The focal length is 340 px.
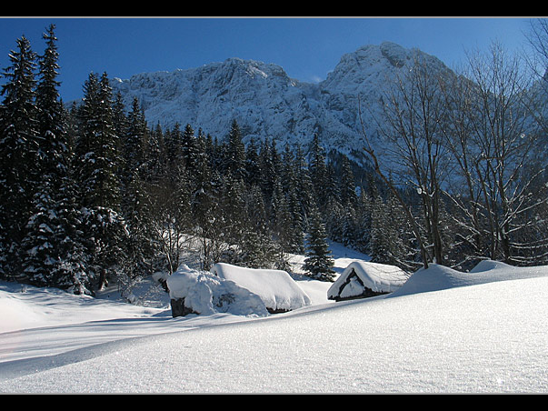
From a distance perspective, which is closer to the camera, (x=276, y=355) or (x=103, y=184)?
(x=276, y=355)

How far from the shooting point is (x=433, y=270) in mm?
5968

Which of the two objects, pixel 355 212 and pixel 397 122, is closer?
pixel 397 122

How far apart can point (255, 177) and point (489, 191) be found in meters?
50.6

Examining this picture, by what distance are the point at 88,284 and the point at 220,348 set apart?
23178 millimetres

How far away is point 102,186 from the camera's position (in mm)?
23030

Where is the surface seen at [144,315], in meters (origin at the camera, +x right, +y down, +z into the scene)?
(-6.96, 5.87, 17.97)

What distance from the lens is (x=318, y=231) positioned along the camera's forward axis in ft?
119

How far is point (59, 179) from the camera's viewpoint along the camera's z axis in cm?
2047

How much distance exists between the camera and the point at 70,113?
41645 mm

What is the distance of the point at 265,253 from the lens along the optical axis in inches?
1277

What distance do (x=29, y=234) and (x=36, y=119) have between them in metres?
6.87

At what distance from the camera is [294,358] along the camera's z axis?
2.12 metres

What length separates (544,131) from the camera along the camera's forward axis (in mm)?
8366

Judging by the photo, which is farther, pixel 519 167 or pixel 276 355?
pixel 519 167

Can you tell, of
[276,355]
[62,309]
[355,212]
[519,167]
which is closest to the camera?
[276,355]

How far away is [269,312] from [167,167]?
23334mm

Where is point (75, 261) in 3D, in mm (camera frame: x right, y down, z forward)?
(-12475, 3523, 21103)

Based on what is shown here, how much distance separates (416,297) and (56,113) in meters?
23.6

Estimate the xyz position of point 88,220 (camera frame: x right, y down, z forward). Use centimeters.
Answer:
(-1230, 100, 2225)

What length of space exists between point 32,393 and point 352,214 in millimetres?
55659

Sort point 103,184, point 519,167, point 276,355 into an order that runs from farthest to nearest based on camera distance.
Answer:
1. point 103,184
2. point 519,167
3. point 276,355

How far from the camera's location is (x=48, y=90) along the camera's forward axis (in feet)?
68.9
